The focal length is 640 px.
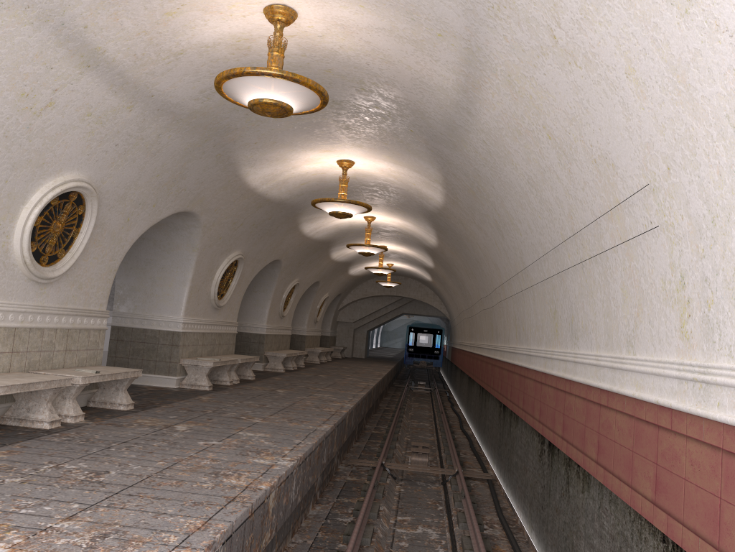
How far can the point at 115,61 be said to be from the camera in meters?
5.87

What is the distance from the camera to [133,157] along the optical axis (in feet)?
24.5

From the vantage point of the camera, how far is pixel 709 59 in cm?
260

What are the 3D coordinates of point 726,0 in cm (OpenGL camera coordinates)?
(133, 102, -235)

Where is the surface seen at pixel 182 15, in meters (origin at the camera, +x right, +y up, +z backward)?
(-1.63, 2.29, -5.61)

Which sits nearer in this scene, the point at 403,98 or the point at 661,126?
the point at 661,126

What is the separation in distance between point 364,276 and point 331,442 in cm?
1952

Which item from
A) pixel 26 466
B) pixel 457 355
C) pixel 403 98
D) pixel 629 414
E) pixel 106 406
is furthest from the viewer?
pixel 457 355

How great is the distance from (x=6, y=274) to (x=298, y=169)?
5.30 m

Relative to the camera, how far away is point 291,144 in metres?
9.45

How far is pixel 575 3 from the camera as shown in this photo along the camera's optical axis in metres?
3.39

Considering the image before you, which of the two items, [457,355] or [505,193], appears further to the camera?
[457,355]

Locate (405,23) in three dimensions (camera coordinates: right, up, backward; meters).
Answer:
(0.32, 2.08, -5.25)

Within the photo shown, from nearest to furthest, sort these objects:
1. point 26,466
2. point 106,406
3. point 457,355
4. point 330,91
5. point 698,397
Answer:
point 698,397
point 26,466
point 330,91
point 106,406
point 457,355

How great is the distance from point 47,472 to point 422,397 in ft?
72.3

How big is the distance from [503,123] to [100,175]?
14.8 ft

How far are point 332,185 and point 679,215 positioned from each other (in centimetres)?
921

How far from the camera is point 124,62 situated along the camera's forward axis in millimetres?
5948

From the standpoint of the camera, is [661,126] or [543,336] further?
[543,336]

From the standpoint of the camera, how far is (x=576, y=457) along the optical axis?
5.41 metres

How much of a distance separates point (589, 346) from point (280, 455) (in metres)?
3.02

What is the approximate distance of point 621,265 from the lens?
4303 millimetres

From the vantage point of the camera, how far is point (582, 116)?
13.5ft
